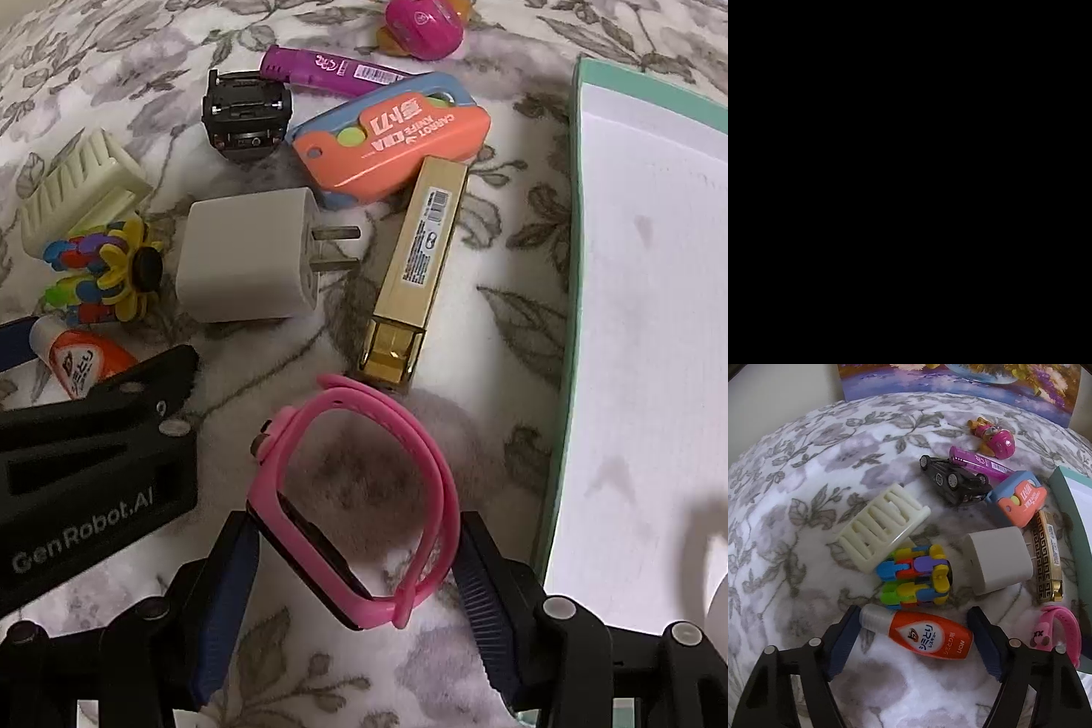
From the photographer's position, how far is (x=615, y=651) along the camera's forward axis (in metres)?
0.061

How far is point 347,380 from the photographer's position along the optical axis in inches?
4.70

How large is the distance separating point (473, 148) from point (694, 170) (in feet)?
0.348

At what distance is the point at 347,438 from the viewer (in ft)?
0.454

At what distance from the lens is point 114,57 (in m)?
0.211

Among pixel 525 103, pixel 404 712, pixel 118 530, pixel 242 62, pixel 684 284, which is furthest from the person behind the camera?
pixel 242 62

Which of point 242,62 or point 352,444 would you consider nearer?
point 352,444

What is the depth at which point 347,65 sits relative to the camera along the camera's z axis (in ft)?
0.538

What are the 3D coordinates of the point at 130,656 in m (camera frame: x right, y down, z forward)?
(-0.038, 0.047, 0.055)

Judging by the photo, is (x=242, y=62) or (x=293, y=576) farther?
(x=242, y=62)

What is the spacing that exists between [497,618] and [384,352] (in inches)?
2.97

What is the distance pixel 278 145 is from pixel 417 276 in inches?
3.24

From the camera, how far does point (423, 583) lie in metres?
0.100

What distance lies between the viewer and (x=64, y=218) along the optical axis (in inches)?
5.25

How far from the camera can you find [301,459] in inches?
5.44

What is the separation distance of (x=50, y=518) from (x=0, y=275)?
0.204m

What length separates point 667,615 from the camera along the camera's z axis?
0.106 m

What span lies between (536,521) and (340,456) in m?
0.063

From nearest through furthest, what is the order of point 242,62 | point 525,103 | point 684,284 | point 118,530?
point 118,530 → point 684,284 → point 525,103 → point 242,62

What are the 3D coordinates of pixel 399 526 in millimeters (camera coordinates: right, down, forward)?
(11, 48, 129)

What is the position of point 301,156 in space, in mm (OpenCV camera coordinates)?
(-21, -72, 146)

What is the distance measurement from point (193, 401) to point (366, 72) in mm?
150
